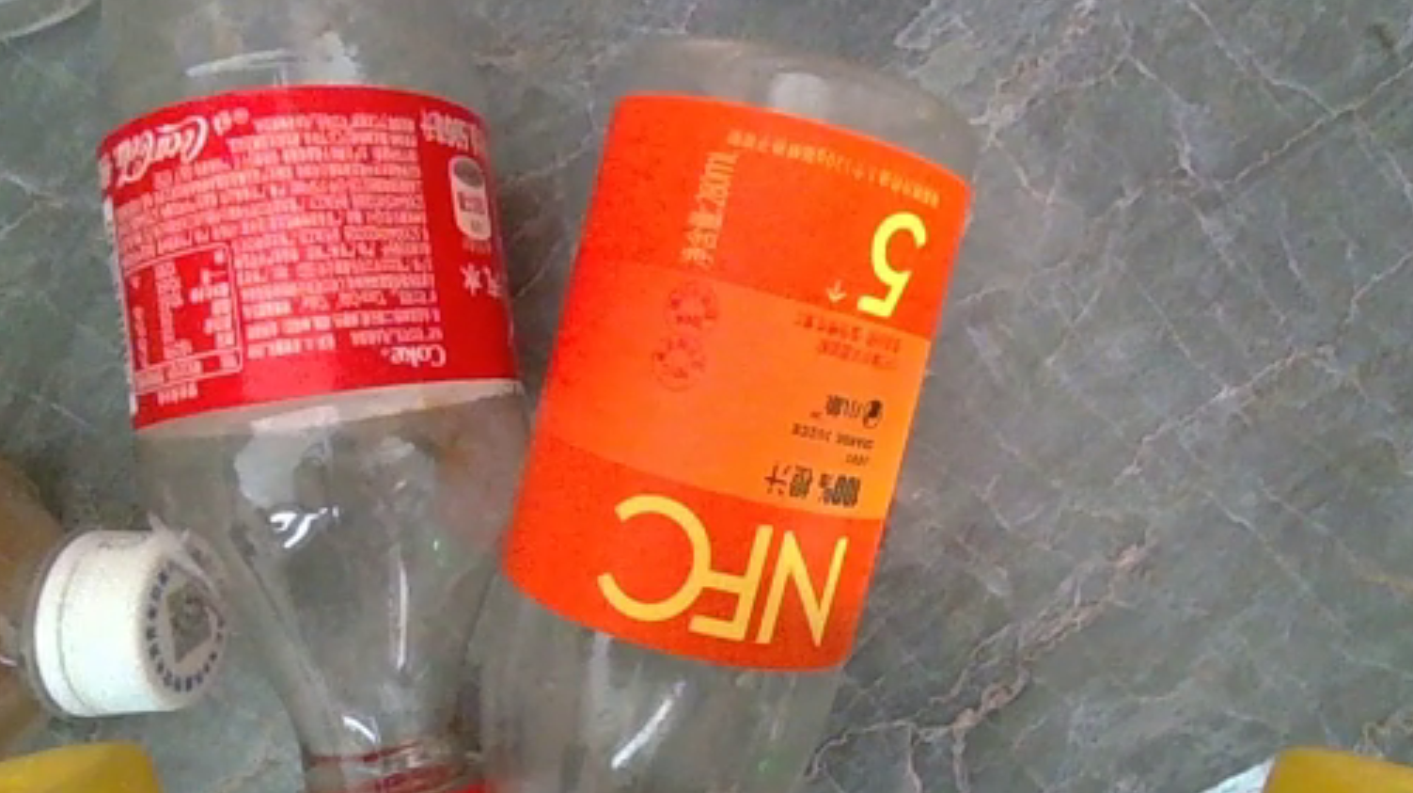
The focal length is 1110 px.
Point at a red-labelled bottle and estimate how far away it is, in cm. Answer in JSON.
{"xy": [294, 170], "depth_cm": 15.8}
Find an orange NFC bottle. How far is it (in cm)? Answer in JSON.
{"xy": [779, 213], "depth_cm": 14.9}
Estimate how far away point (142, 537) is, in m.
0.18
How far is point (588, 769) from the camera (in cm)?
16.4
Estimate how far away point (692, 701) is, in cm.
15.8
